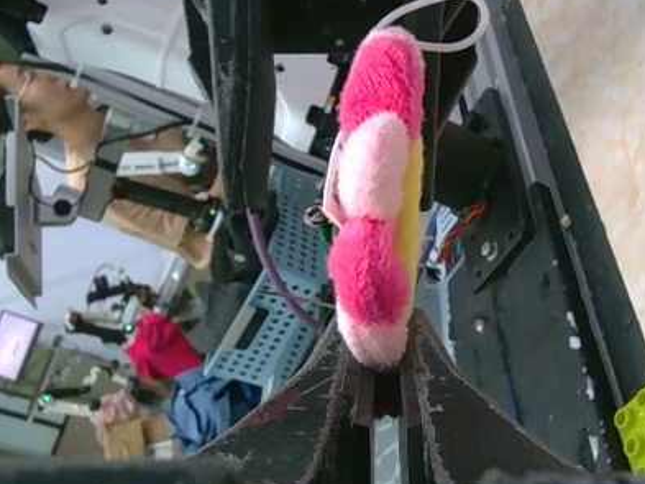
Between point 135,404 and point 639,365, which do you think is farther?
point 135,404

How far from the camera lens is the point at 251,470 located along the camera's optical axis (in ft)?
0.23

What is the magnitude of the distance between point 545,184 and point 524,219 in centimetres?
3.4

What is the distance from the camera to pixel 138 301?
3.25m

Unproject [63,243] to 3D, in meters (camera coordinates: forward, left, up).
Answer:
(3.749, 1.292, -0.006)

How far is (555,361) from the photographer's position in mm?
387

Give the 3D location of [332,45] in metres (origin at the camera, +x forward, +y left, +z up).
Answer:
(0.184, -0.003, 0.051)

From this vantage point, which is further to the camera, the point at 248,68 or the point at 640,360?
the point at 640,360

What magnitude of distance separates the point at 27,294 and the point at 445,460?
0.97 meters

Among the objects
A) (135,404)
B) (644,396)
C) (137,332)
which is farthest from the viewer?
(135,404)

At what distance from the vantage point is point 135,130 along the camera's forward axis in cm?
88.5

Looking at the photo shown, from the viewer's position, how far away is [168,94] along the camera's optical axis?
33.80 inches

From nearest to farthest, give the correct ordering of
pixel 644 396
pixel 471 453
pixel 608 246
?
pixel 471 453, pixel 644 396, pixel 608 246

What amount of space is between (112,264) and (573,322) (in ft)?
11.73

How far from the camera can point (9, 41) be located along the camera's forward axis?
46.6cm

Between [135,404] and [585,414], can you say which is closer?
[585,414]

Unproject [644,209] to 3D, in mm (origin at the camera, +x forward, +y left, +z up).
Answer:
(363, -173, 17)

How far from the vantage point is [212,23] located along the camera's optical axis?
0.498ft

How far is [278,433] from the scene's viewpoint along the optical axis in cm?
8.4

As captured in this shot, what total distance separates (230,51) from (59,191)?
2.937 feet

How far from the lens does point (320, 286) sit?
84.3 cm

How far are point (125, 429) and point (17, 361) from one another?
2.52 metres

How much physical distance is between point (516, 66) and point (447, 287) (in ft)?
0.66
